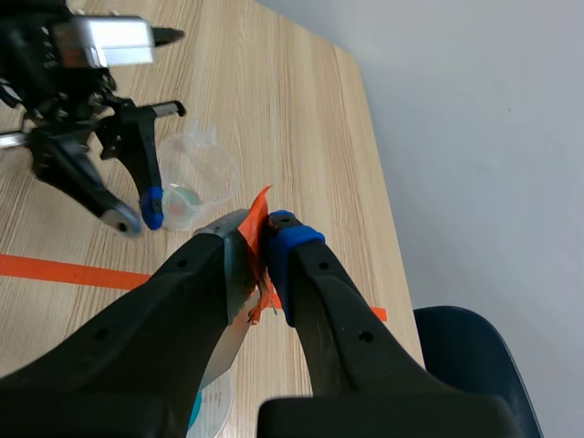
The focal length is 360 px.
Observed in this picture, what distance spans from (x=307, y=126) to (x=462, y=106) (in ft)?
1.383

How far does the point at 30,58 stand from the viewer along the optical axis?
8.99 inches

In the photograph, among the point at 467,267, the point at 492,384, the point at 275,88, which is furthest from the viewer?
the point at 467,267

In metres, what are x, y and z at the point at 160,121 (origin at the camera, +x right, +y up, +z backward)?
(-0.194, 0.134, -0.502)

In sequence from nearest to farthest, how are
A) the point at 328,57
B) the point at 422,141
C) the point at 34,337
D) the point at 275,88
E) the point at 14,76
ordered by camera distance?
1. the point at 14,76
2. the point at 34,337
3. the point at 275,88
4. the point at 328,57
5. the point at 422,141

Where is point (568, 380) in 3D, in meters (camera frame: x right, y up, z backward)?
(0.885, -0.534, -1.149)

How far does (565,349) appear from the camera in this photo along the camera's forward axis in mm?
1089

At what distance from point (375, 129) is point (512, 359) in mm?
653

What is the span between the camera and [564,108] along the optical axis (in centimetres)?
74.4

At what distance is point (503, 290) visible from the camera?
1.081 meters

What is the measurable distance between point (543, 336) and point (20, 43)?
1380 millimetres

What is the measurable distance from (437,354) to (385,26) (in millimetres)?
713

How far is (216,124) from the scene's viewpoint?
1.824 ft

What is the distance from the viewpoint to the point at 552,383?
1192 mm

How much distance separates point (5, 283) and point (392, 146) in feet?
2.917

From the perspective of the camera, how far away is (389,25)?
819 mm

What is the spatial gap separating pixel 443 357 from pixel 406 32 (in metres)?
0.692

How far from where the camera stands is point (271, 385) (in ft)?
1.339

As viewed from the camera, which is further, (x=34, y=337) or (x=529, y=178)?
(x=529, y=178)

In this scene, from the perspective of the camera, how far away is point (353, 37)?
2.859 feet

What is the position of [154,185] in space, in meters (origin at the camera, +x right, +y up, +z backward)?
(-0.117, 0.025, -0.293)

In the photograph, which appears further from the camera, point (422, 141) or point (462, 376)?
point (422, 141)
